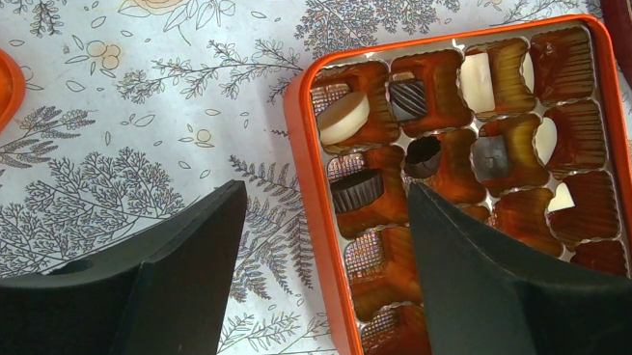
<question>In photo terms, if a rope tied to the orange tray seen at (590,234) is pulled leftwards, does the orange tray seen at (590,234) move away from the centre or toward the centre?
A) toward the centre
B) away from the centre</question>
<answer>A</answer>
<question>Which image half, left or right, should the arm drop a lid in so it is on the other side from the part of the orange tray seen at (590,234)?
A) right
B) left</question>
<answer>B</answer>
